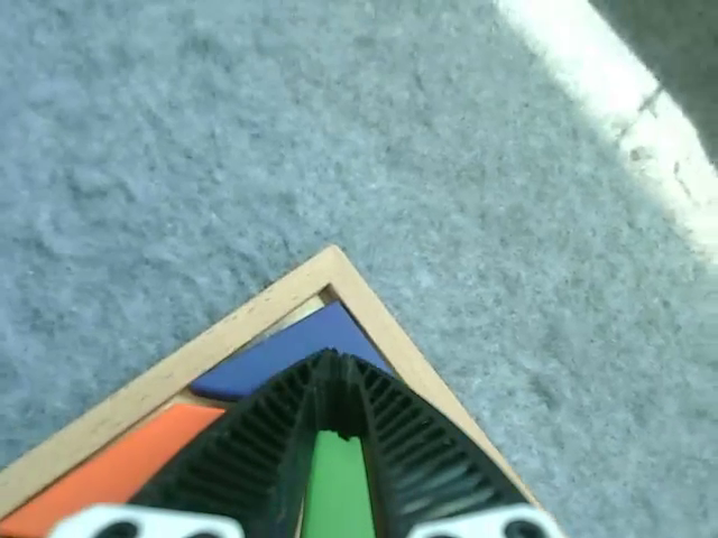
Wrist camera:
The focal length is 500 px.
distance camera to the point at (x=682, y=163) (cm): 21.7
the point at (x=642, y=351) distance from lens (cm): 18.5
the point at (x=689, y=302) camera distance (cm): 19.7
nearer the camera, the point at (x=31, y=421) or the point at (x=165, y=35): point at (x=31, y=421)
